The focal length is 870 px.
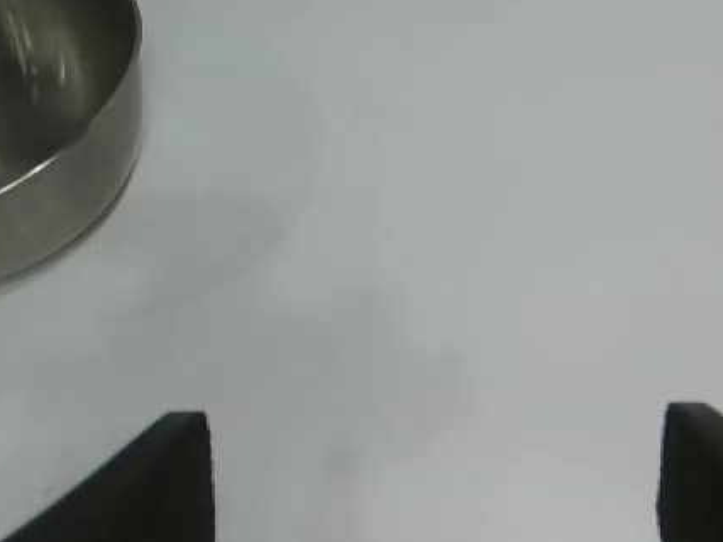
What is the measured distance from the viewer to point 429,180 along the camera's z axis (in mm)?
445

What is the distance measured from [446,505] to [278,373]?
9.1 cm

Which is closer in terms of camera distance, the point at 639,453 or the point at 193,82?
the point at 639,453

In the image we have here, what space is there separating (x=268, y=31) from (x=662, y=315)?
300 mm

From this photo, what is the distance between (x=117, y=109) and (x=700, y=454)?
322 millimetres

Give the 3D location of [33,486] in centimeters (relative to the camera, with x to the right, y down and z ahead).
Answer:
(-12.3, 8.1, 34.1)

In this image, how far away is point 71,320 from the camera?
394 millimetres

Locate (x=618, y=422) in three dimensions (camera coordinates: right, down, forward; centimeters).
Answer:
(10.4, 6.1, 34.7)

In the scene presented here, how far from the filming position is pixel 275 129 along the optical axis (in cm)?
47.5

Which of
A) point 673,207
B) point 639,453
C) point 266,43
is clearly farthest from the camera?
point 266,43

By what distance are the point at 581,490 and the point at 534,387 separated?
0.158ft

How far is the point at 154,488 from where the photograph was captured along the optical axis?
3.97 inches

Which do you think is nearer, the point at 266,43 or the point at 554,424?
the point at 554,424

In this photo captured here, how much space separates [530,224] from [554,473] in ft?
0.439

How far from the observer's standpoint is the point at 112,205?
0.442 metres

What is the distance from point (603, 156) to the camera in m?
0.451

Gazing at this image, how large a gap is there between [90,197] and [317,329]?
11.5 cm

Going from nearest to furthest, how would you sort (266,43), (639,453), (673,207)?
(639,453) < (673,207) < (266,43)

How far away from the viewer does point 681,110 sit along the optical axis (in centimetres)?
47.4

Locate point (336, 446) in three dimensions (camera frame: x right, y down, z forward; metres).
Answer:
(-0.010, 0.069, 0.346)

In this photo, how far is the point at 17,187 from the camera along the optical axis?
33.6 cm

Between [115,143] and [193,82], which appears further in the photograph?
[193,82]

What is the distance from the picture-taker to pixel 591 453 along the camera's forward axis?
0.339 meters
